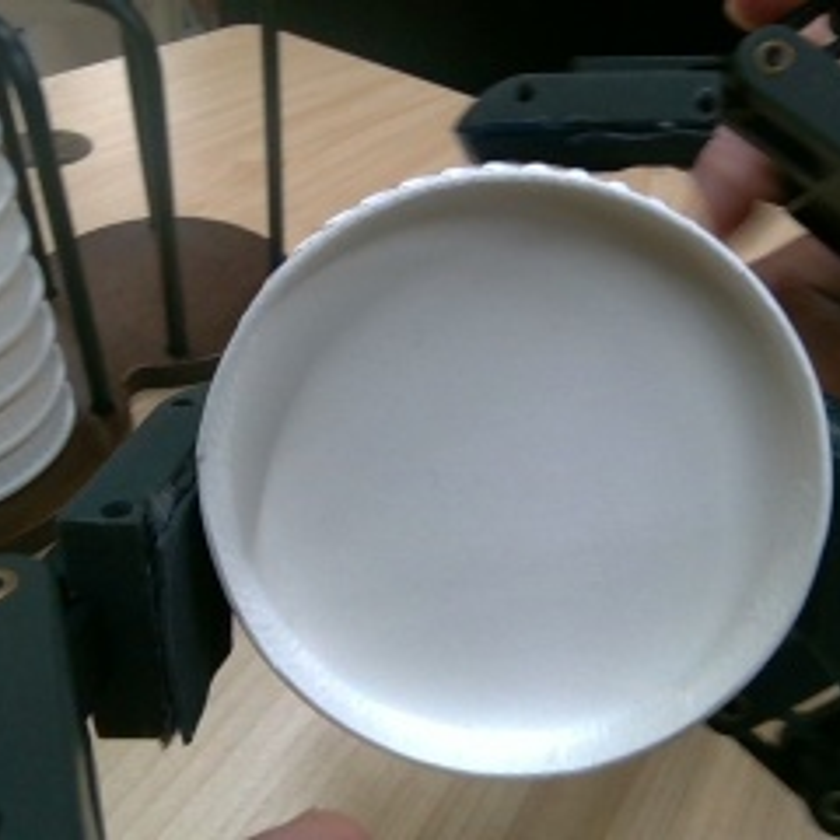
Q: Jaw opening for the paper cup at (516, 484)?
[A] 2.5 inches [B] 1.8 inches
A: [A]
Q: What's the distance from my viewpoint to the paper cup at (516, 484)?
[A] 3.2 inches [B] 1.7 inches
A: [A]
